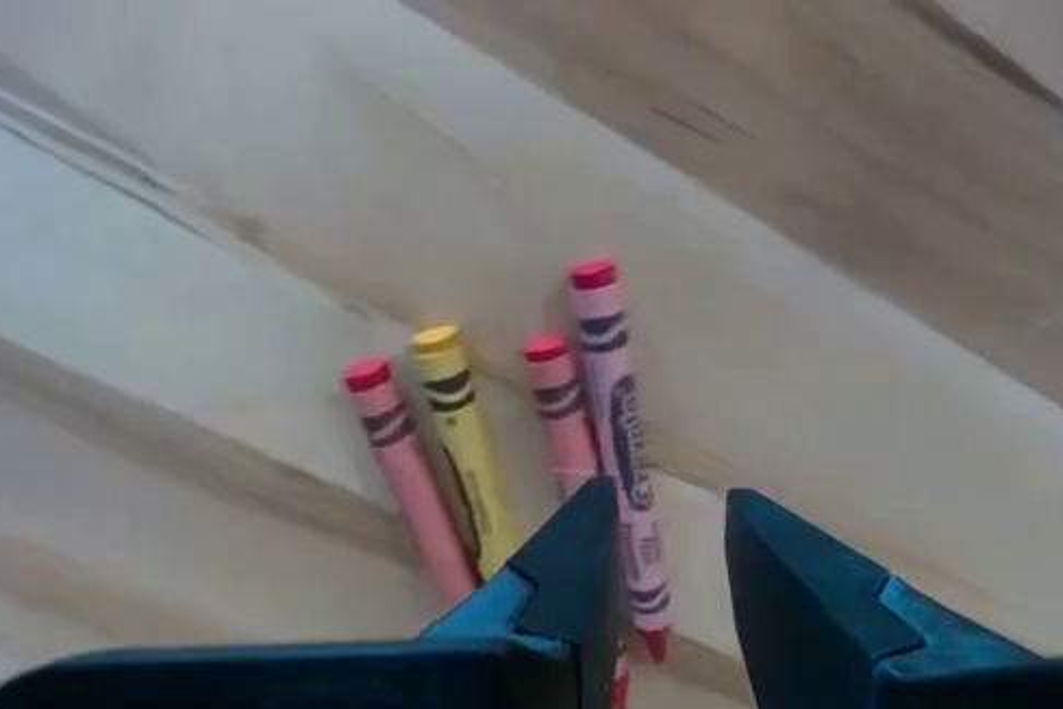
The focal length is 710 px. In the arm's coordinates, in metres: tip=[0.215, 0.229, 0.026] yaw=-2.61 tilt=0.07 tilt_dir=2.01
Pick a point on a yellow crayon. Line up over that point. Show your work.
Yellow crayon: at (448, 383)
Where the gripper would land: (678, 412)
Error right in the picture ≈ -0.043 m
Error up in the picture ≈ 0.010 m
Picture right, in the arm's axes = (cos(yaw), sin(yaw)) = (cos(-2.61), sin(-2.61)) = (-0.862, -0.507)
Picture up, in the arm's axes = (-sin(yaw), cos(yaw)) = (0.507, -0.862)
Move = error right × picture right + error up × picture up = -0.043 × (-0.862, -0.507) + 0.010 × (0.507, -0.862) = (0.042, 0.013) m
New position = tip + move = (0.215, 0.229) + (0.042, 0.013) = (0.257, 0.242) m
Length of the move = √(0.042² + 0.013²) = 0.044 m
Already lined up (within 0.02 m)? 0.044 ≥ 0.02, so no
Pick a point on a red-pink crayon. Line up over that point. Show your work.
Red-pink crayon: at (555, 381)
Where the gripper would land: (678, 412)
Error right in the picture ≈ -0.024 m
Error up in the picture ≈ 0.009 m
Picture right, in the arm's axes = (cos(yaw), sin(yaw)) = (cos(-2.61), sin(-2.61)) = (-0.862, -0.507)
Picture up, in the arm's axes = (-sin(yaw), cos(yaw)) = (0.507, -0.862)
Move = error right × picture right + error up × picture up = -0.024 × (-0.862, -0.507) + 0.009 × (0.507, -0.862) = (0.025, 0.004) m
New position = tip + move = (0.215, 0.229) + (0.025, 0.004) = (0.240, 0.233) m
Length of the move = √(0.025² + 0.004²) = 0.025 m
Already lined up (within 0.02 m)? 0.025 ≥ 0.02, so no
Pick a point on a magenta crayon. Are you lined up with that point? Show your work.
Magenta crayon: at (598, 296)
Where the gripper would land: (678, 412)
Error right in the picture ≈ -0.015 m
Error up in the picture ≈ 0.025 m
Picture right, in the arm's axes = (cos(yaw), sin(yaw)) = (cos(-2.61), sin(-2.61)) = (-0.862, -0.507)
Picture up, in the arm's axes = (-sin(yaw), cos(yaw)) = (0.507, -0.862)
Move = error right × picture right + error up × picture up = -0.015 × (-0.862, -0.507) + 0.025 × (0.507, -0.862) = (0.026, -0.014) m
New position = tip + move = (0.215, 0.229) + (0.026, -0.014) = (0.241, 0.215) m
Length of the move = √(0.026² + (-0.014)²) = 0.030 m
Lined up (within 0.02 m)? 0.030 ≥ 0.02, so no
